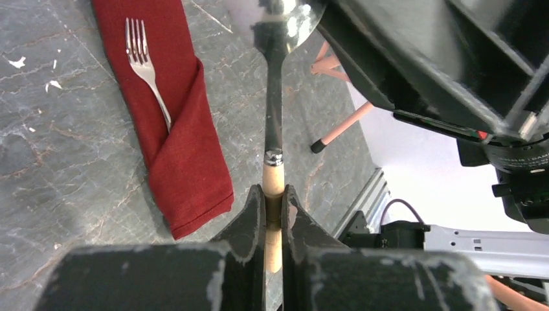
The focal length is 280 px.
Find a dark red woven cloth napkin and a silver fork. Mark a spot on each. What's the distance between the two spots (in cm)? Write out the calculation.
Dark red woven cloth napkin: pixel (189, 178), depth ≈ 27.6 cm
Silver fork: pixel (136, 38), depth ≈ 26.9 cm
Difference across the image ≈ 14.5 cm
Depth difference = 27.6 − 26.9 = 0.7 cm
Straight-line distance = √(difference across the image² + depth difference²) = √(14.5² + 0.7²) = 14.5 cm
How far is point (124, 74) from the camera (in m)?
0.259
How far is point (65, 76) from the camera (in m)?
0.233
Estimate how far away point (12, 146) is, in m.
0.200
